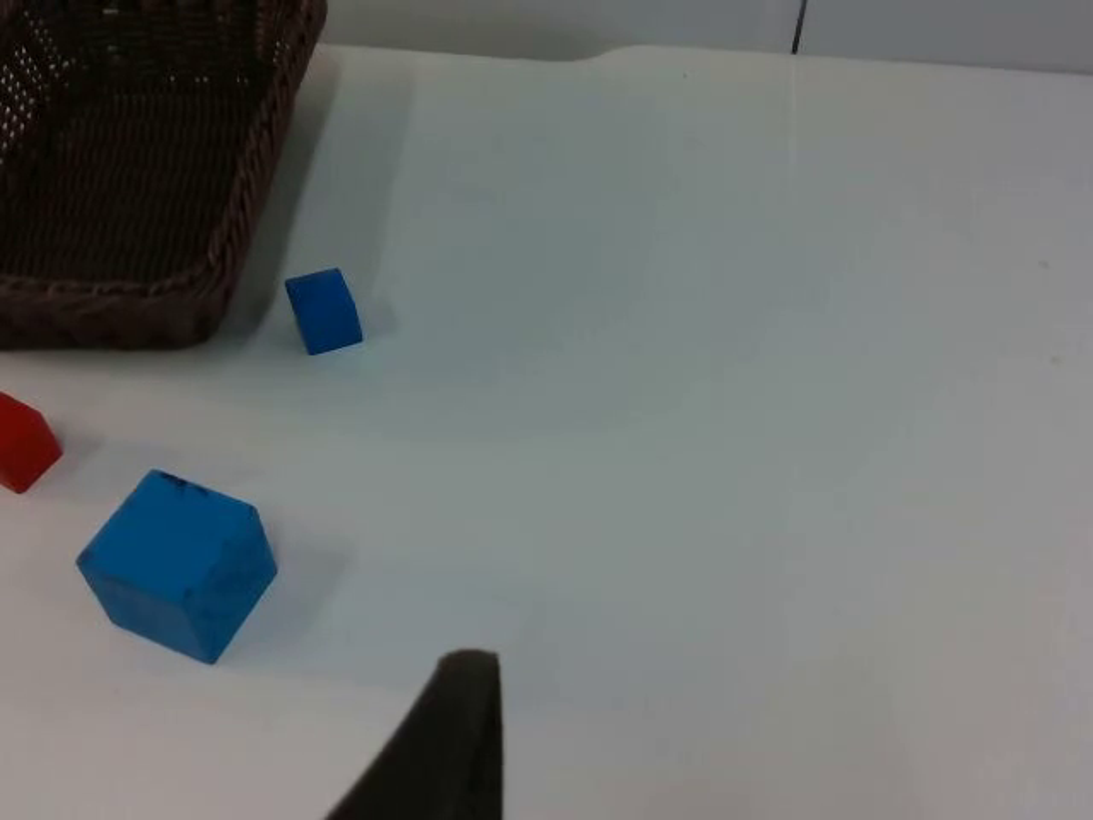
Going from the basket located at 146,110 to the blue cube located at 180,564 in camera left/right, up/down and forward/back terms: 0.114 metres to the right, 0.255 metres down and 0.268 metres back.
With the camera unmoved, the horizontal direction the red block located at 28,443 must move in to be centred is right.
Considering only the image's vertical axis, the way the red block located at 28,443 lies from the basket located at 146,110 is down.
